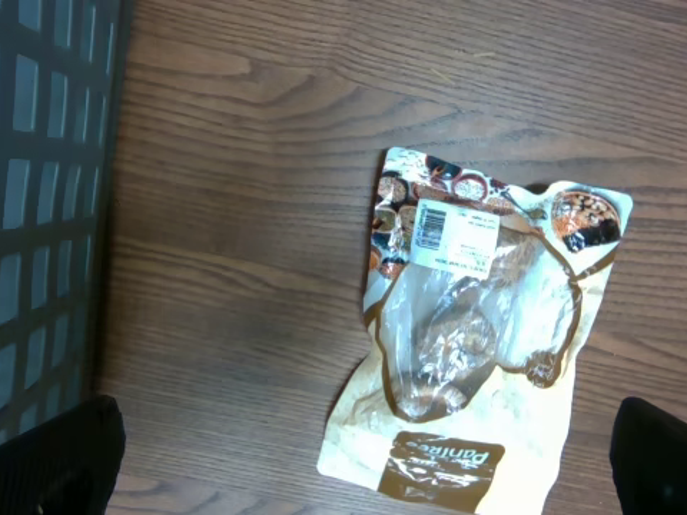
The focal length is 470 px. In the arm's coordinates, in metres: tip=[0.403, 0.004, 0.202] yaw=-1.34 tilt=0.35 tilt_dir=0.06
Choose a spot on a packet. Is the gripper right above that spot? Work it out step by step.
Packet: pixel (491, 259)
Going straight down, the gripper lands at: (340, 275)
Offset right in the picture ≈ 0.089 m
Offset up in the picture ≈ 0.014 m
Picture right, in the arm's axes = (cos(yaw), sin(yaw)) = (cos(-1.34), sin(-1.34)) = (0.229, -0.973)
Picture up, in the arm's axes = (-sin(yaw), cos(yaw)) = (0.973, 0.229)
Move = offset right × picture right + offset up × picture up = 0.089 × (0.229, -0.973) + 0.014 × (0.973, 0.229) = (0.034, -0.083) m
New position = tip + move = (0.403, 0.004) + (0.034, -0.083) = (0.437, -0.079) m
Distance to move = √(0.034² + (-0.083)²) = 0.090 m
Lined up (within 0.02 m)? 0.090 ≥ 0.02, so no
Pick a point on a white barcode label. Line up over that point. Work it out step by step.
White barcode label: pixel (455, 231)
Going straight down, the gripper lands at: (340, 275)
Offset right in the picture ≈ 0.067 m
Offset up in the picture ≈ 0.031 m
Picture right, in the arm's axes = (cos(yaw), sin(yaw)) = (cos(-1.34), sin(-1.34)) = (0.229, -0.973)
Picture up, in the arm's axes = (-sin(yaw), cos(yaw)) = (0.973, 0.229)
Move = offset right × picture right + offset up × picture up = 0.067 × (0.229, -0.973) + 0.031 × (0.973, 0.229) = (0.046, -0.058) m
New position = tip + move = (0.403, 0.004) + (0.046, -0.058) = (0.449, -0.054) m
Distance to move = √(0.046² + (-0.058)²) = 0.074 m
Lined up already (within 0.02 m)? 0.074 ≥ 0.02, so no
